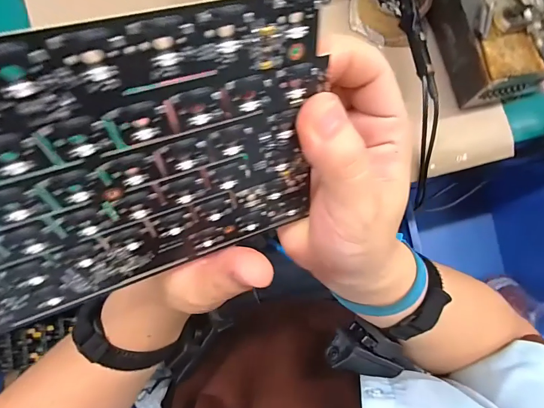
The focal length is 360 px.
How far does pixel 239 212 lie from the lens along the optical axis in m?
0.183

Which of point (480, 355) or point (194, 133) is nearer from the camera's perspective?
point (194, 133)

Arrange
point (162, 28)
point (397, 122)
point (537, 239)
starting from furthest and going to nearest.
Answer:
point (537, 239) > point (397, 122) > point (162, 28)

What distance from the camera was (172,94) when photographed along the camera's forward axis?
12.3 cm

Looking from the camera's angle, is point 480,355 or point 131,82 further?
point 480,355

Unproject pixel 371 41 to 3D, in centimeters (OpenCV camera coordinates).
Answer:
(12.1, -19.5, 42.6)

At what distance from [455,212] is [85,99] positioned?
4.213ft

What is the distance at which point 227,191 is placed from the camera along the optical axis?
0.168 meters

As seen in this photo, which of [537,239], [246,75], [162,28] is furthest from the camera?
[537,239]

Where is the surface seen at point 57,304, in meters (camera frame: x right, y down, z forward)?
(-0.096, 0.046, 0.177)

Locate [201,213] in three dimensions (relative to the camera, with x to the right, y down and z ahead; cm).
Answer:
(-3.2, 0.5, 17.3)

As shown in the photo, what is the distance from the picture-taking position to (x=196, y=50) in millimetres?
116

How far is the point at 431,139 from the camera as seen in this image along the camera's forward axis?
0.381 meters

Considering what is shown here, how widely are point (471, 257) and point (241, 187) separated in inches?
48.48

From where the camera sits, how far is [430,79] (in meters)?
0.366

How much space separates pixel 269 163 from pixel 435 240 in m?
1.268

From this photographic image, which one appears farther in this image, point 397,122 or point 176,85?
point 397,122

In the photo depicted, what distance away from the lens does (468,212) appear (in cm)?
115.2

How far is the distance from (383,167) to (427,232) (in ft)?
4.032

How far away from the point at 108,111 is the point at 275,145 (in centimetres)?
6.5

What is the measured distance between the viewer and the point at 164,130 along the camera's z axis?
0.133 metres

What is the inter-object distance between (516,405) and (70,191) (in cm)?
29.8

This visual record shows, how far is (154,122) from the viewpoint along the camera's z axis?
0.129m
